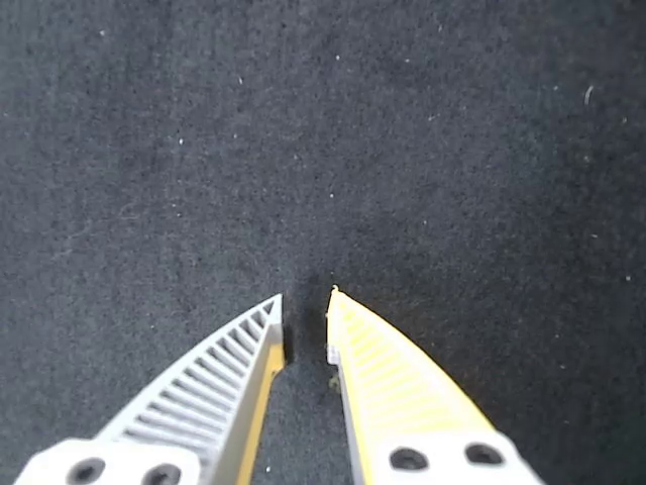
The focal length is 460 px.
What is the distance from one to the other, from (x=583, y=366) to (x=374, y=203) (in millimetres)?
67

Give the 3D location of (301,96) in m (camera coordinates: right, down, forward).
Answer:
(-0.003, -0.037, 0.121)

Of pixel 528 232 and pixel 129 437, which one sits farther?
pixel 528 232

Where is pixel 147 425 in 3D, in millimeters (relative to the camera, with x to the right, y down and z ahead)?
(-28, 33, 80)

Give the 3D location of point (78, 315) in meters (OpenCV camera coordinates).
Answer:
(-0.068, 0.023, 0.135)

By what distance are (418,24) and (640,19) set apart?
5.3 cm

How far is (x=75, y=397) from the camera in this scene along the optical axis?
0.137 m

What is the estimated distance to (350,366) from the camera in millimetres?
96

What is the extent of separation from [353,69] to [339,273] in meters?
0.053

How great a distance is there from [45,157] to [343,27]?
9.1 centimetres

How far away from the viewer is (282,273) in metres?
0.126

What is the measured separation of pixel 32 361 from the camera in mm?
138

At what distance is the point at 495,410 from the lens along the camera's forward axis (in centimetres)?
12.1

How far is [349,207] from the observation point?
0.399 feet

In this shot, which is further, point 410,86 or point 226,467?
point 410,86

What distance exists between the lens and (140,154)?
0.128 m

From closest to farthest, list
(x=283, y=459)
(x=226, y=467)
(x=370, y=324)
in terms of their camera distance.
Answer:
(x=226, y=467)
(x=370, y=324)
(x=283, y=459)

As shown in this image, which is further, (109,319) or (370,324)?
(109,319)

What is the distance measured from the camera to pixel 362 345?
4.02 inches

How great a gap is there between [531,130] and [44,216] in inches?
5.29

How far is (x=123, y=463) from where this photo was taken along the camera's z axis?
2.67 inches

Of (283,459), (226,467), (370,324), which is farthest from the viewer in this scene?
(283,459)

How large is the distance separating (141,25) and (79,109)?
0.029 m
